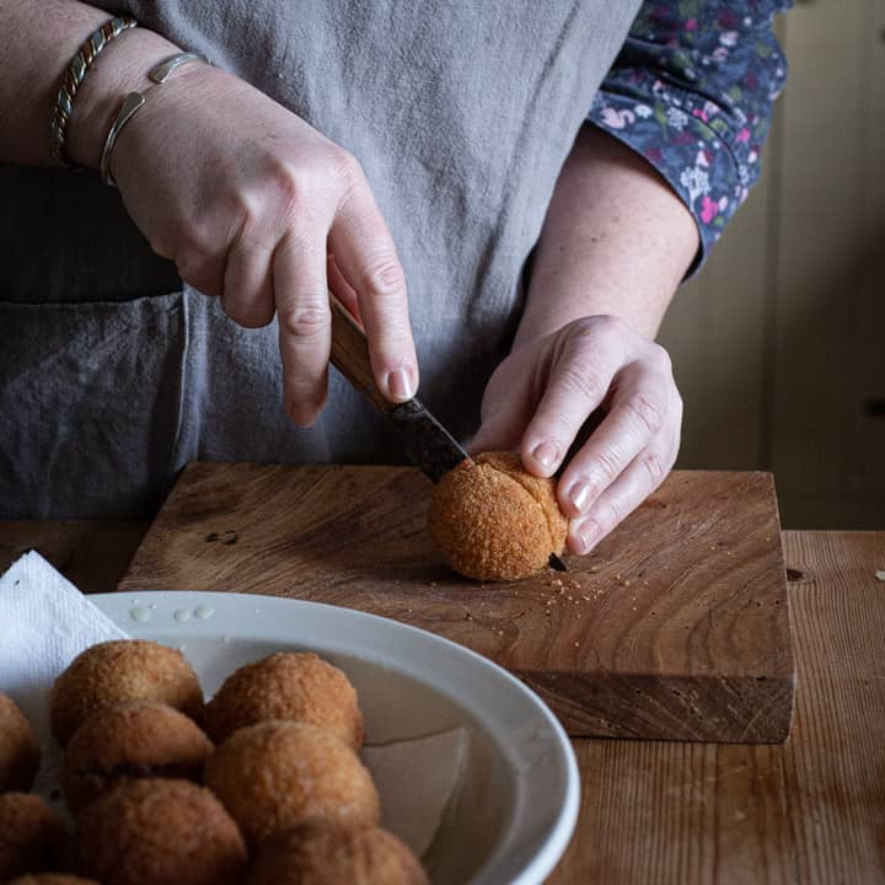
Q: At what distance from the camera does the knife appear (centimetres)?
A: Approximately 81.2 centimetres.
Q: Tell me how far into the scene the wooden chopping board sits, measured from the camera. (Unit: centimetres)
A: Approximately 75.0 centimetres.
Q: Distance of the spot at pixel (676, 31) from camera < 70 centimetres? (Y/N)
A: N.
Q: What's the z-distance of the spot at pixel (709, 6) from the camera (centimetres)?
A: Approximately 97.4 centimetres.
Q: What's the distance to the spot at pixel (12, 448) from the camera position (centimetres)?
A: Approximately 94.8 centimetres.
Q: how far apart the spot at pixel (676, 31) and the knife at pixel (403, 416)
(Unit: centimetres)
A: Approximately 28.1 centimetres.
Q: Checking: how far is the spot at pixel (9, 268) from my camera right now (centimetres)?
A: Approximately 93.2 centimetres.
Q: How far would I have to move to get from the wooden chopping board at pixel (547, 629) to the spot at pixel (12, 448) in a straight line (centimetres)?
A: Approximately 31.9 centimetres.
